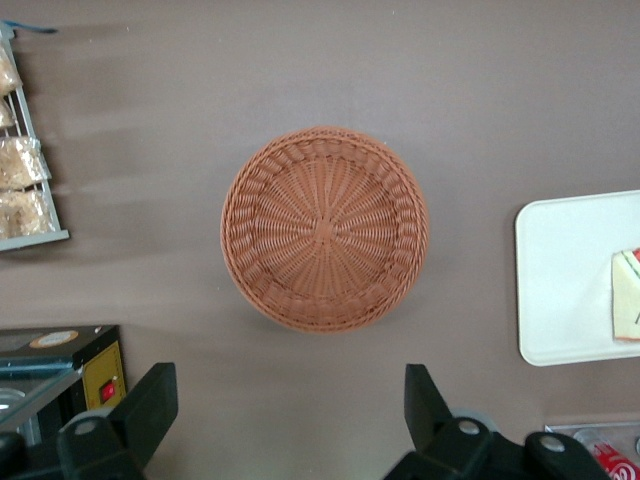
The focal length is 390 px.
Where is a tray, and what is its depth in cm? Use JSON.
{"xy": [561, 280], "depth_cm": 60.7}
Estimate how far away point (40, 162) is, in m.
0.562
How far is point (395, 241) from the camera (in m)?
0.581
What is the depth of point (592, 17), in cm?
54.8
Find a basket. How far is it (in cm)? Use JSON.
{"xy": [324, 227], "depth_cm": 58.5}
